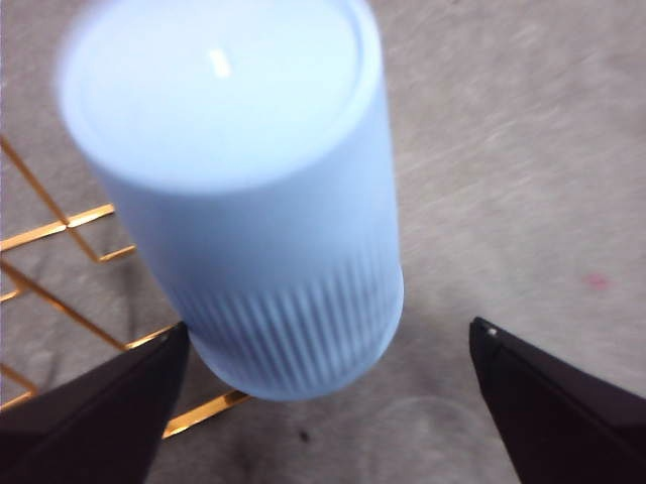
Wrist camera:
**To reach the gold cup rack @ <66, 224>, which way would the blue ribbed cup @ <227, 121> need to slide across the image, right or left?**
left

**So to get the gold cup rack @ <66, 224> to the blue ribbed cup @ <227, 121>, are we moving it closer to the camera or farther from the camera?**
closer

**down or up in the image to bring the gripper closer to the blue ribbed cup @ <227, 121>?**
up

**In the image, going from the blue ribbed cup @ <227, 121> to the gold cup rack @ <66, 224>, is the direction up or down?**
down

